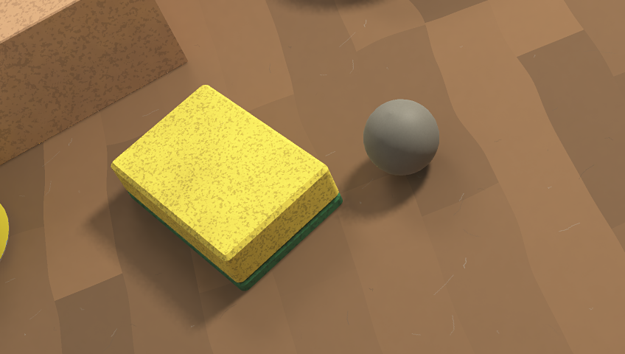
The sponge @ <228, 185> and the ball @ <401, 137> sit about 86 mm from each other.
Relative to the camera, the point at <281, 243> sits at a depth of 556 mm.
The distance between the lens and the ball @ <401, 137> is 545 mm.
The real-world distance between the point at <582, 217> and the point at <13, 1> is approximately 321 mm.
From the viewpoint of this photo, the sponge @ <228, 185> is 565 mm away.
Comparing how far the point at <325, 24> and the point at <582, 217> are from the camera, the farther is the point at <325, 24>.
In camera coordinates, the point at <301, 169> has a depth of 557 mm.
